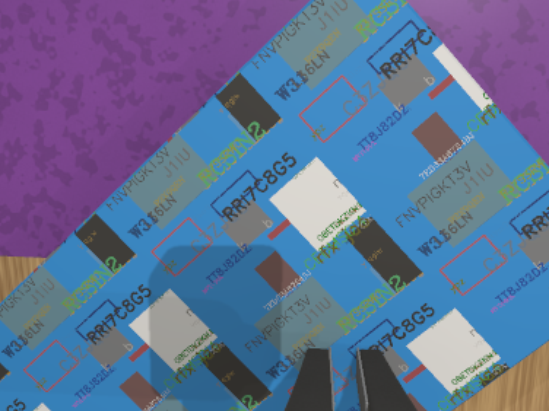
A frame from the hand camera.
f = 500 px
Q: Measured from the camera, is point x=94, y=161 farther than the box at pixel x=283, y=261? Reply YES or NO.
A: YES.
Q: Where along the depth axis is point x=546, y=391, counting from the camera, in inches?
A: 6.6 inches.
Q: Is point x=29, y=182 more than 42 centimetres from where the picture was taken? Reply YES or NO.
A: NO.
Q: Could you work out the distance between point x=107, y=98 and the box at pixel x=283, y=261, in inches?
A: 3.1 inches.
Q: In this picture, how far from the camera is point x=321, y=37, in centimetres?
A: 12.8 centimetres.
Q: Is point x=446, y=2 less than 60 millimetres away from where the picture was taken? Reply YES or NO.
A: NO.
